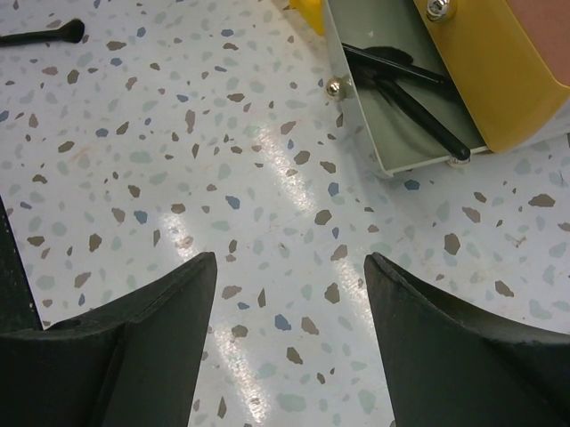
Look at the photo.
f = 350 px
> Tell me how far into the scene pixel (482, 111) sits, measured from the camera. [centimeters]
26.0 cm
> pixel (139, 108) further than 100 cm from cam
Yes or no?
No
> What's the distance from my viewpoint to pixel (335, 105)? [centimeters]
39.7 cm
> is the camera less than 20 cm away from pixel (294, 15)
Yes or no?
No
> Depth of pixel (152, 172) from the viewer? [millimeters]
394 mm
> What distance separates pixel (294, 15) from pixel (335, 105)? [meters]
0.140 m
